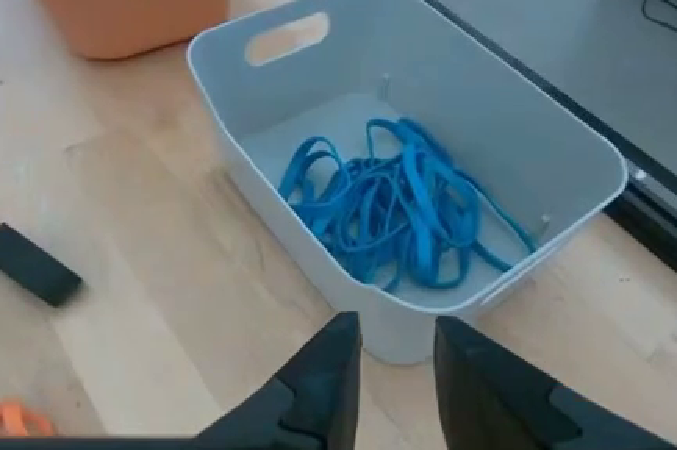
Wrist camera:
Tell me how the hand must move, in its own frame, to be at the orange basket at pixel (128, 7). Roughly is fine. left: 6 in, up: 3 in and forward: 11 in
